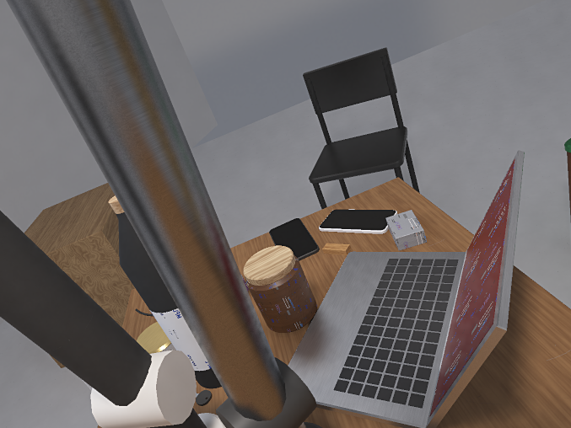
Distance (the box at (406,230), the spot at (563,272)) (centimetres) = 119.3
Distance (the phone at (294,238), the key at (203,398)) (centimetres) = 38.1
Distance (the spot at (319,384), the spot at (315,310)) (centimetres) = 14.7
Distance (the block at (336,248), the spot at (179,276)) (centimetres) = 55.6
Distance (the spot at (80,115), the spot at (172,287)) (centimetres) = 12.7
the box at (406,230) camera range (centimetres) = 75.0
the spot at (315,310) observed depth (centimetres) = 68.6
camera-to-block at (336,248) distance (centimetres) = 80.7
